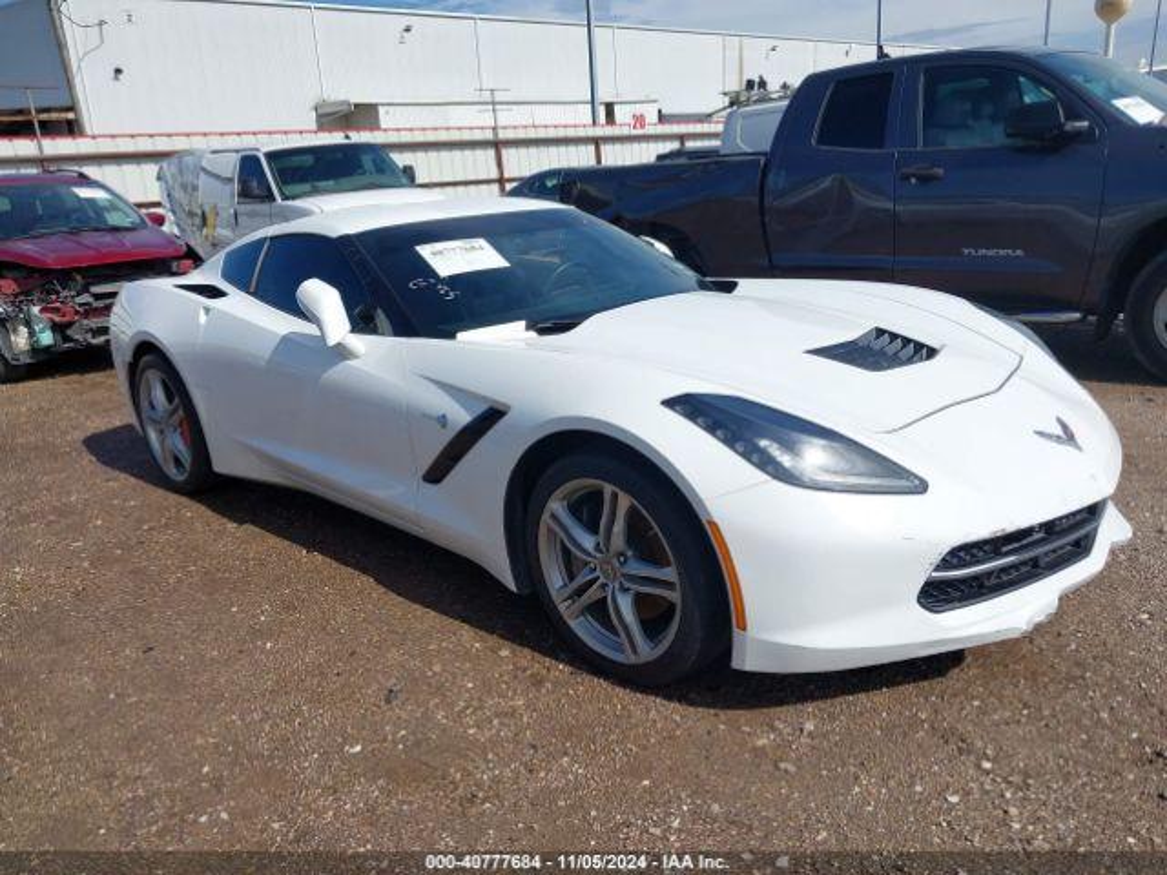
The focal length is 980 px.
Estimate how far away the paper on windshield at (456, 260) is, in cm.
362.9
